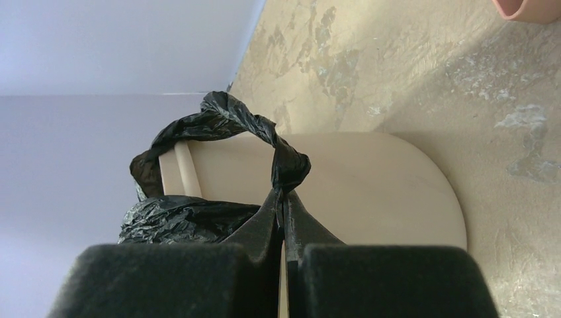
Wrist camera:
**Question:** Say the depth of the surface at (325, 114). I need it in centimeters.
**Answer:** Roughly 44.8cm from the viewpoint.

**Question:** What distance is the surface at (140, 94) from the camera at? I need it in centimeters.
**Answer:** About 89.3cm.

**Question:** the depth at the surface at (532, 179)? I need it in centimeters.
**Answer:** It's roughly 21.1cm from the lens.

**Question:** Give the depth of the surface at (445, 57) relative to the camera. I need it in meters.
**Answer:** About 0.259m.

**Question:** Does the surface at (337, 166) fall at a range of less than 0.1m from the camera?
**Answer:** No.

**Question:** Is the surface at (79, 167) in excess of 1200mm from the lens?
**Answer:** No.

